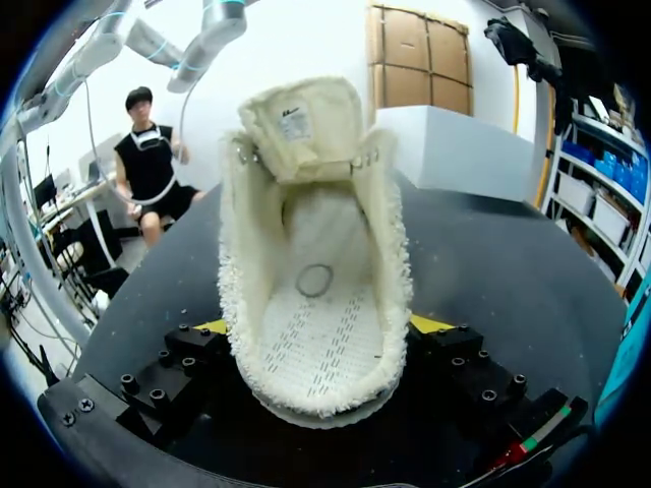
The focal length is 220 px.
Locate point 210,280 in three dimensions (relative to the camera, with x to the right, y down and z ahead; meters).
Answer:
(-0.089, 0.030, 0.148)

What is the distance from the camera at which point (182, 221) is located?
239 mm

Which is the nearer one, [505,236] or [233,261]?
[233,261]

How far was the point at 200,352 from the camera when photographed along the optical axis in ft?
0.207

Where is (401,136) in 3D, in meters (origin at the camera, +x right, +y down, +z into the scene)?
(0.154, -0.214, 0.384)

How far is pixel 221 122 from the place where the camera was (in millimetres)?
1272

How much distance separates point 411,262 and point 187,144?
1820mm

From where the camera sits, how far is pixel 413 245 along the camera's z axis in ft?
0.623

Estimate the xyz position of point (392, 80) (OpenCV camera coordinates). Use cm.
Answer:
(42.8, -103.5, 105.4)

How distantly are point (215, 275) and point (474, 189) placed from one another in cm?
42.2

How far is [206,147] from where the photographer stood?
53.62 inches

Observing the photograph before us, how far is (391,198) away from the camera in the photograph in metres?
0.093

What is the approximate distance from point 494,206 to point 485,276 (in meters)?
0.226

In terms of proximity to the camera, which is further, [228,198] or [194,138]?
[194,138]

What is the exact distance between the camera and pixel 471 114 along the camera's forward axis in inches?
44.27

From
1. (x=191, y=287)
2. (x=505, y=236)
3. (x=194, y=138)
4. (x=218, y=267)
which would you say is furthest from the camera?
(x=194, y=138)

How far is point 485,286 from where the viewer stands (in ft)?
0.451

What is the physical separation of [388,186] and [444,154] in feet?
0.939

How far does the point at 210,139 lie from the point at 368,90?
1195 mm

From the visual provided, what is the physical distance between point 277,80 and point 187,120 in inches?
29.80

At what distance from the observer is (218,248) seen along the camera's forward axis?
0.184m

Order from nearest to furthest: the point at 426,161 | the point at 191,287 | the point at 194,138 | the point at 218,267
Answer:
the point at 191,287 → the point at 218,267 → the point at 426,161 → the point at 194,138

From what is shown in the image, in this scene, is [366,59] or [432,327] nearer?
[432,327]
